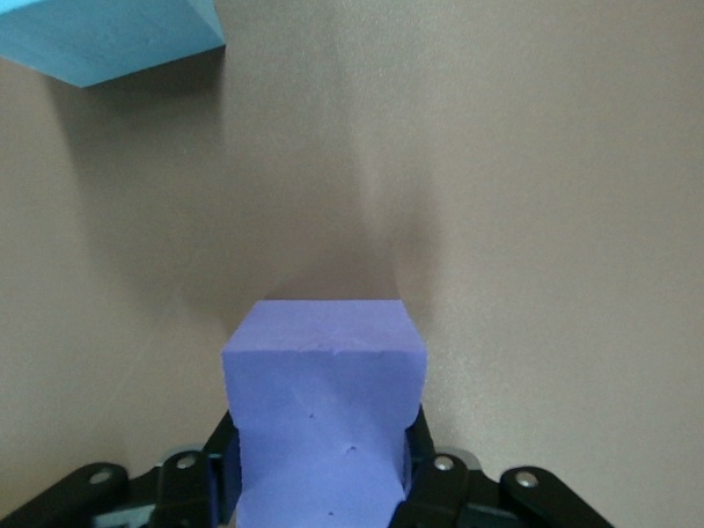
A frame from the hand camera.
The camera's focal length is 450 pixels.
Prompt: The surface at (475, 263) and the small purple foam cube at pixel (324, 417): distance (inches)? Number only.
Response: 3.6

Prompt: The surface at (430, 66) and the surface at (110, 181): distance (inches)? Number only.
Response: 5.3

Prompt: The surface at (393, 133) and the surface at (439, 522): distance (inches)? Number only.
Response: 5.4

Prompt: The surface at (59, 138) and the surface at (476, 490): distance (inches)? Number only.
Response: 7.6

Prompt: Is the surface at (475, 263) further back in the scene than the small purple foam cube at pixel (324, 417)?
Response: yes

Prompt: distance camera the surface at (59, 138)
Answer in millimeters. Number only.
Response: 178

